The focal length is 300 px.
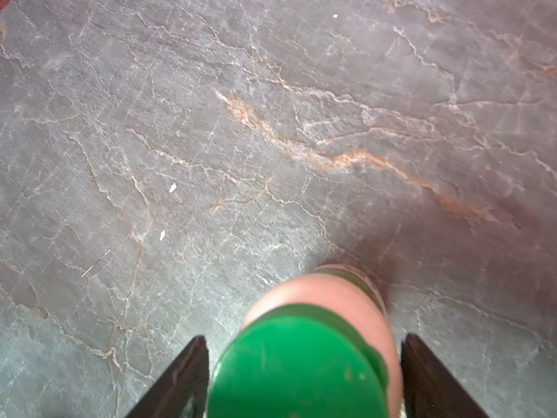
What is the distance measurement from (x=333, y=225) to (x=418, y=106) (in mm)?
82

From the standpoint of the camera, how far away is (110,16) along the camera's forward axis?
23.7 centimetres

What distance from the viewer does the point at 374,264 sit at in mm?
166

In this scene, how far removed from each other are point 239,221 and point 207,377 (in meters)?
0.10

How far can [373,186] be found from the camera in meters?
0.17

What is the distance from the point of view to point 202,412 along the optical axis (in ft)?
0.31

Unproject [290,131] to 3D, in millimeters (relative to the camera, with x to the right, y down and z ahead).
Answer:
(8, -46, 187)

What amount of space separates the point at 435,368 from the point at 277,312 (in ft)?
0.14

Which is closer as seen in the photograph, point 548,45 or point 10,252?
point 548,45

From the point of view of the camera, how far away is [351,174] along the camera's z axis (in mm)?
174

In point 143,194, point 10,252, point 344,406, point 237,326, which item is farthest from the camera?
point 10,252

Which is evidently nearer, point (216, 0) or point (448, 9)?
point (448, 9)

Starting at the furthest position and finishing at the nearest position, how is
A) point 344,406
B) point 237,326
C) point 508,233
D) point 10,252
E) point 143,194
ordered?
point 10,252, point 143,194, point 237,326, point 508,233, point 344,406

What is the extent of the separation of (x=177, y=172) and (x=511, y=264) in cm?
20.0

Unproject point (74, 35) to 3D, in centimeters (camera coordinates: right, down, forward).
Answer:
(-16.2, -13.0, 24.3)

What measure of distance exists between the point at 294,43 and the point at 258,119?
0.177 ft

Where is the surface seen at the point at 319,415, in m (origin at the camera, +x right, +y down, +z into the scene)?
(0.009, 0.039, 0.064)

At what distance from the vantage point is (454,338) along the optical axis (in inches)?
5.98

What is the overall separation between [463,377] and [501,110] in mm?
133

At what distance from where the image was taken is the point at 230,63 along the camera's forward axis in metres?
0.20

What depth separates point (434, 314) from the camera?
0.511 ft

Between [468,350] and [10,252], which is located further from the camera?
[10,252]

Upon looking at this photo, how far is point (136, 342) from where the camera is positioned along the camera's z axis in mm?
199
